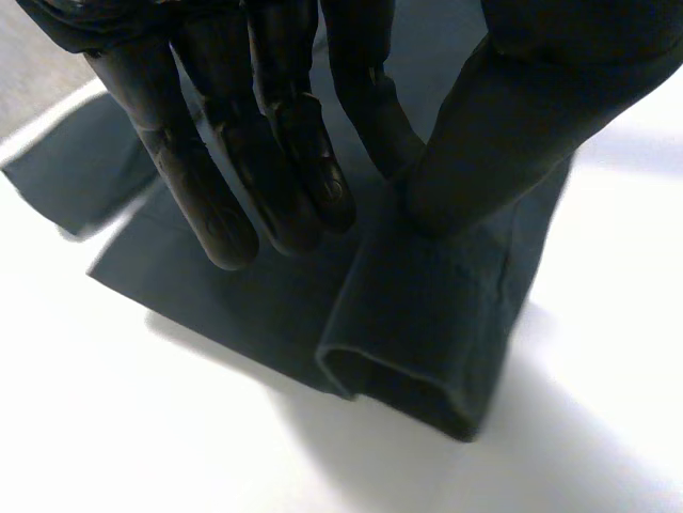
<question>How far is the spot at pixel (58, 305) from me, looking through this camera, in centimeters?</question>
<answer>36.3 cm</answer>
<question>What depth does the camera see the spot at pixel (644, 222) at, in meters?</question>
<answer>0.317 m</answer>
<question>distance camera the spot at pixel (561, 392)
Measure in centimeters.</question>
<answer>25.6 cm</answer>
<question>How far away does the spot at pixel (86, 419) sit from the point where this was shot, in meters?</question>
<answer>0.299 m</answer>
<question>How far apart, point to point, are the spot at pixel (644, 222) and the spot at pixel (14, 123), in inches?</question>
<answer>32.6 in</answer>
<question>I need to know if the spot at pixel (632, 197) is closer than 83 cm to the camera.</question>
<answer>yes</answer>
